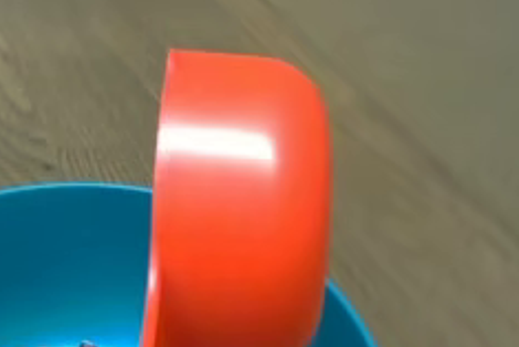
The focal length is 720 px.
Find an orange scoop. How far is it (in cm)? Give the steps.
Location: (241, 204)
Endpoints: (152, 267), (325, 283)
Size in the image = √((325 - 152)² + (283 - 267)²) = 174 px
Physical size ≈ 3.0 cm
Depth = focal length × physical size / size in the image = 720 × 3.0 / 174 = 12.4 cm
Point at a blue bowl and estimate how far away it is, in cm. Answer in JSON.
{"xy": [9, 272], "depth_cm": 26.3}
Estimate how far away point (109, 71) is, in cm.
54.3
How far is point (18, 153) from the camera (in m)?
0.45
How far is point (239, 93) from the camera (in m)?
0.12
